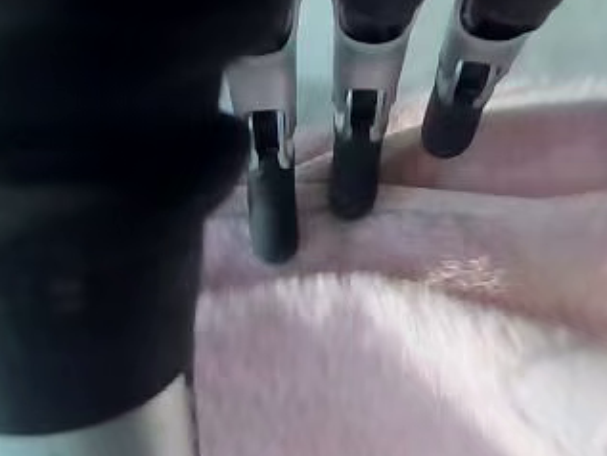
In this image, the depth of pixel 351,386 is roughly 18 centimeters.
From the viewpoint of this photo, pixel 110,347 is 6 centimeters away.
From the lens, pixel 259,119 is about 15 centimeters away.
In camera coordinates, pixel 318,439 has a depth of 18 centimeters.
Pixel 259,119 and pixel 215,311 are 6 centimeters apart.
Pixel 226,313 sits 18 centimeters from the camera.
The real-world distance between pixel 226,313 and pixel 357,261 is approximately 4 centimeters.
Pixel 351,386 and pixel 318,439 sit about 2 centimeters from each other.
